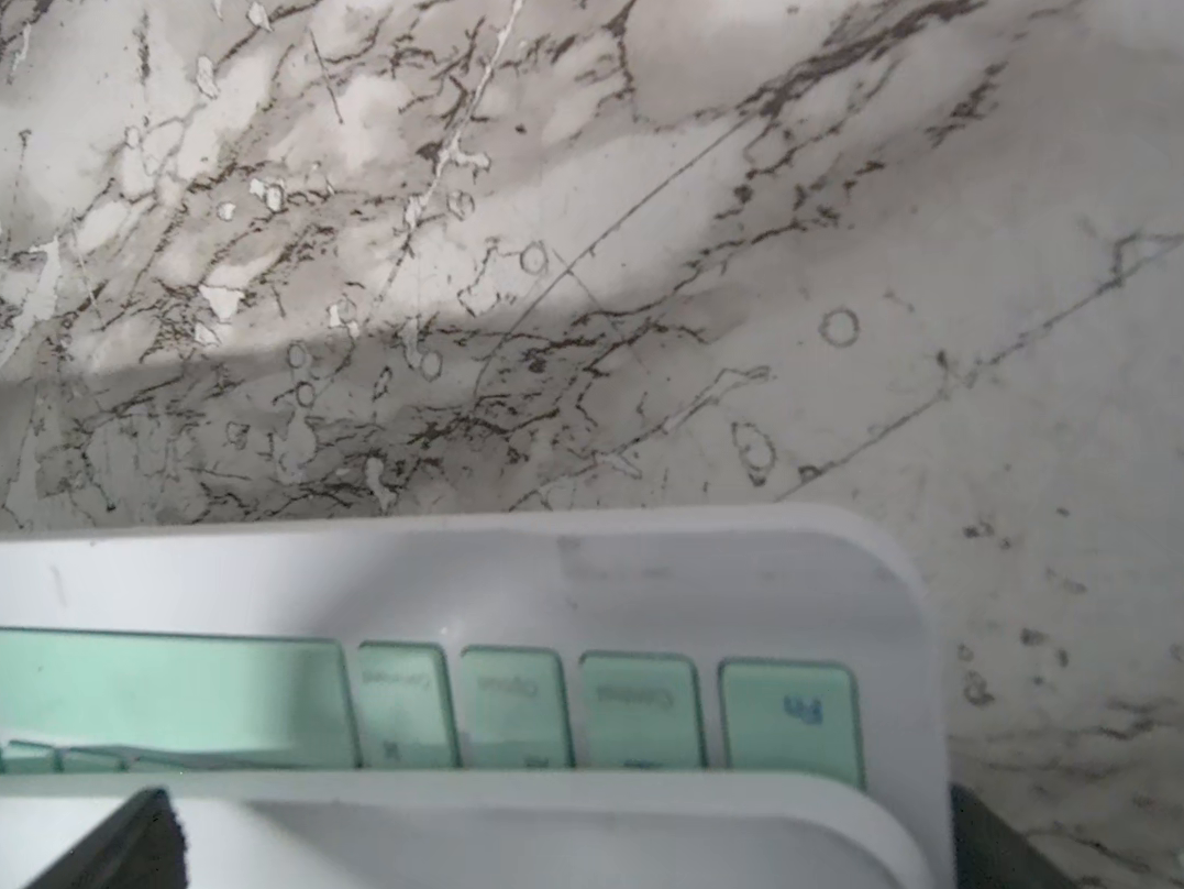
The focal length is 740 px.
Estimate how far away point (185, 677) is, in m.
0.12
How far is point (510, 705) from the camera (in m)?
0.11
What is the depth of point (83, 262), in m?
0.20
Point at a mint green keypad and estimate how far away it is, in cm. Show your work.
Pixel: (640, 701)
Edges: (585, 710), (699, 710)
Span in pixels = 699 - 585 = 114 px
True span ~ 1.6 cm
Depth = focal length * true span / span in pixels = 740 * 1.6 / 114 = 10.4 cm
